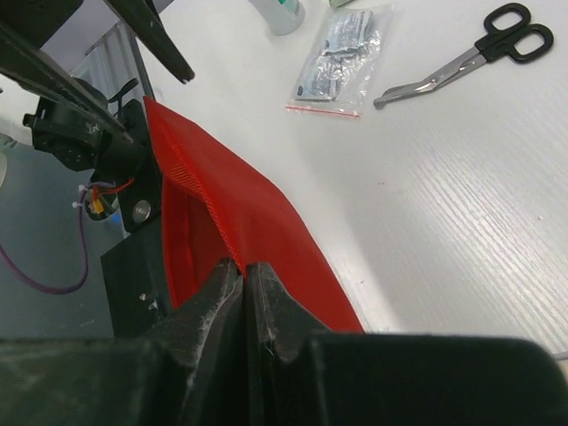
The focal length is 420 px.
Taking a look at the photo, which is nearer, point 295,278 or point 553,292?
point 295,278

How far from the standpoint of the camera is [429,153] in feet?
1.219

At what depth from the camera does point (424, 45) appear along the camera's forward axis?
40.5 centimetres

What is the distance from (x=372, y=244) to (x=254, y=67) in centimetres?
26.8

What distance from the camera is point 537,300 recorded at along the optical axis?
11.97 inches

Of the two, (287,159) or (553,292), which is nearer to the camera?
(553,292)

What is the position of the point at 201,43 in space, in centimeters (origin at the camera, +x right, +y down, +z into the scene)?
(-11.3, -23.3, 56.2)

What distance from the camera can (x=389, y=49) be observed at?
42.2 centimetres

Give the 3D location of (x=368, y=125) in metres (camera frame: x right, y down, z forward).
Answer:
(0.081, -0.085, 0.407)

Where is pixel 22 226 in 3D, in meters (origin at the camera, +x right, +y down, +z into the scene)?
(-0.422, 0.022, 0.633)

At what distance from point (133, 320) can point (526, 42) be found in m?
0.471

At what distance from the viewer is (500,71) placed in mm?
365

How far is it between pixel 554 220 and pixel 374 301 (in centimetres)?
14.4

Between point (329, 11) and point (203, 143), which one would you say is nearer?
point (203, 143)

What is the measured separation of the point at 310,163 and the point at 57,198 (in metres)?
0.421

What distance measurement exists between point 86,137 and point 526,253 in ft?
1.383

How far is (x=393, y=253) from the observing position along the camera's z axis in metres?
0.359

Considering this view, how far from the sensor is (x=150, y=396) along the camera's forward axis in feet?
0.111

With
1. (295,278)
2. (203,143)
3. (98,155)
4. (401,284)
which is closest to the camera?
(295,278)

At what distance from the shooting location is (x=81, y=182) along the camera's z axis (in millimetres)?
591

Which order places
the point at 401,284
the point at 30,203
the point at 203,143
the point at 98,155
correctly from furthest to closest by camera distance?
the point at 30,203
the point at 98,155
the point at 401,284
the point at 203,143

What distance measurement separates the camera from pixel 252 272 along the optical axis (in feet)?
0.410

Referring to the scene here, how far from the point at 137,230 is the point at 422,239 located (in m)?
0.332
